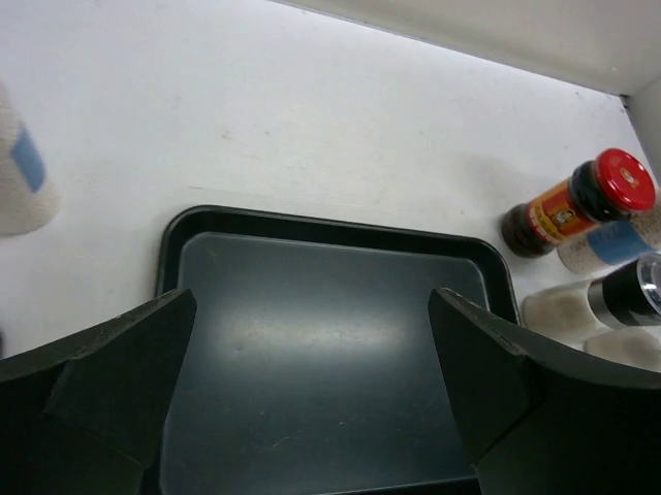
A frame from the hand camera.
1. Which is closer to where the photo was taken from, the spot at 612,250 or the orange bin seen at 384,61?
Not in the image
